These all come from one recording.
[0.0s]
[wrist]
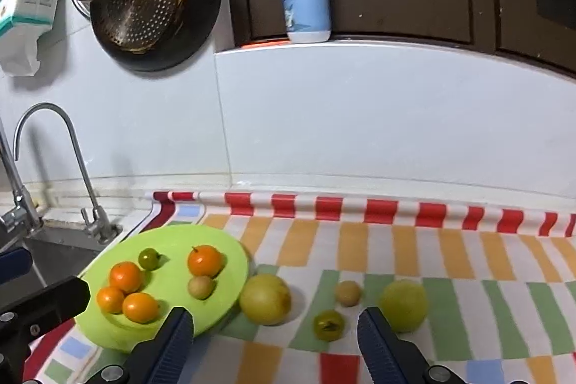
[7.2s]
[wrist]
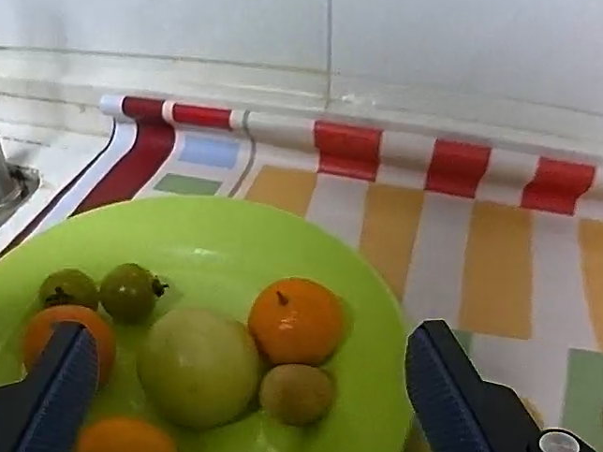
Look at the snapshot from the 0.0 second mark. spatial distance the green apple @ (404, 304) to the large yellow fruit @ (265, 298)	12.7 centimetres
